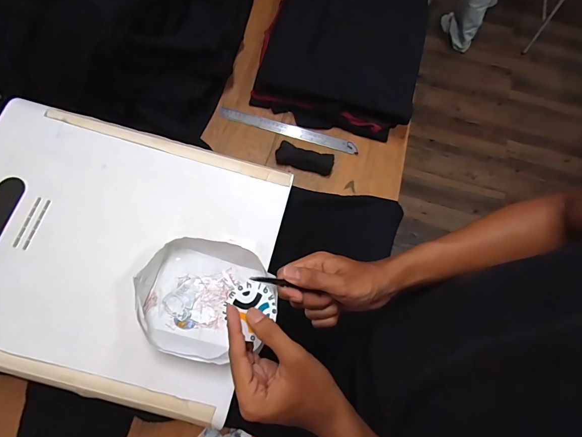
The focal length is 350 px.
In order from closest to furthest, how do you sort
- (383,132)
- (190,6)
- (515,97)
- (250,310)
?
(250,310), (190,6), (383,132), (515,97)

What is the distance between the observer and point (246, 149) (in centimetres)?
78.7

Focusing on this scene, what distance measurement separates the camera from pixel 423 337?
0.39 meters

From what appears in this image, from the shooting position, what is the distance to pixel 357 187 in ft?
2.59

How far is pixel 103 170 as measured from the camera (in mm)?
572

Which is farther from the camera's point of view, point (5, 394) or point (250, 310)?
point (5, 394)

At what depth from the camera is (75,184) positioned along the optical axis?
22.14 inches

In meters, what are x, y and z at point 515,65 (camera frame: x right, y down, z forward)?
(1.234, -0.843, 1.931)

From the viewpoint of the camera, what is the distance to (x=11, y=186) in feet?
1.82

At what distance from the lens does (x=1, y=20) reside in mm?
551

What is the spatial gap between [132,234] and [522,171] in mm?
1855

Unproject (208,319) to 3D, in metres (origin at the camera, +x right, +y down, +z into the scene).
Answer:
(-0.121, 0.147, 0.512)

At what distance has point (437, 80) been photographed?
182.6 centimetres

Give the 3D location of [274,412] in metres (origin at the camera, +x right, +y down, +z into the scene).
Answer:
(-0.014, 0.171, 0.310)

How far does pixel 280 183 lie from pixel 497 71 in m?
1.88

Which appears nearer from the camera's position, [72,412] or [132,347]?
[132,347]

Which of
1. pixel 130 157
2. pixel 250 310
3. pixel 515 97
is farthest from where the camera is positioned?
pixel 515 97

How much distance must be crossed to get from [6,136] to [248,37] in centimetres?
55.0

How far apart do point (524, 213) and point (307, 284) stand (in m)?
0.27

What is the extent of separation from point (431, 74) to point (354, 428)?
1906mm

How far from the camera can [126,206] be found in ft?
1.83

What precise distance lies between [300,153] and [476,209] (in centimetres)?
120.8

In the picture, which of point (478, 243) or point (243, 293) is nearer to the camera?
point (243, 293)
